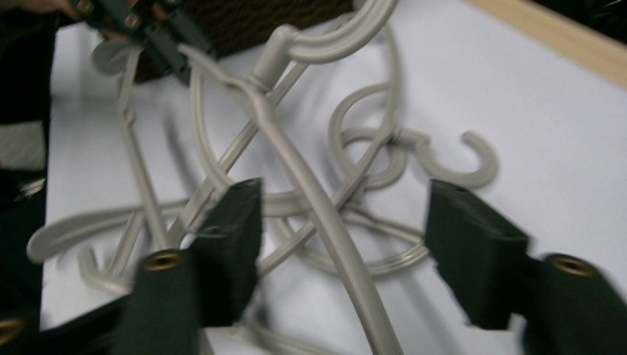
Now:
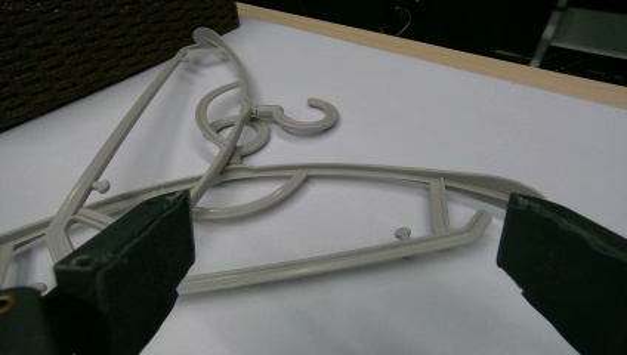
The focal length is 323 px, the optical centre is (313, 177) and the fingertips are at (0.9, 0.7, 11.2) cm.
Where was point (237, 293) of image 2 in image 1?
out of view
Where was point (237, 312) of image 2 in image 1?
out of view
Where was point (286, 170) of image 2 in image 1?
[408, 233]
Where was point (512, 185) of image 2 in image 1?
out of view
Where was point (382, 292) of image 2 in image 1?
out of view
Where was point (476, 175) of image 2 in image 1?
out of view
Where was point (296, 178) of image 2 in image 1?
[420, 247]
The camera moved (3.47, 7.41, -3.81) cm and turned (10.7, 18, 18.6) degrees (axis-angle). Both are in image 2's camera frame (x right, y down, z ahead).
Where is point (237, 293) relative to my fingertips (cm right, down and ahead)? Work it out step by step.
In image 1: out of view, so can't triangulate
Depth by eye ≈ 19.8 cm
Right of the camera = (x - centre x) · depth / focal length = (237 - 313) · 19.8 / 323 = -4.7 cm
Down from the camera = (y - centre y) · depth / focal length = (293 - 177) · 19.8 / 323 = 7.1 cm
Offset = (right, down, depth) - fingertips = (-4.7, 7.1, 19.8) - (0.9, 0.7, 11.2) = (-5.6, 6.4, 8.6) cm
Would closing now pinch that exact spot? no
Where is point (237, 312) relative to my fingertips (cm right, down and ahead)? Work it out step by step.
In image 1: out of view, so can't triangulate
Depth by eye ≈ 19.0 cm
Right of the camera = (x - centre x) · depth / focal length = (237 - 313) · 19.0 / 323 = -4.5 cm
Down from the camera = (y - centre y) · depth / focal length = (312 - 177) · 19.0 / 323 = 7.9 cm
Offset = (right, down, depth) - fingertips = (-4.5, 7.9, 19.0) - (0.9, 0.7, 11.2) = (-5.4, 7.2, 7.8) cm
Would closing now pinch that exact spot? no
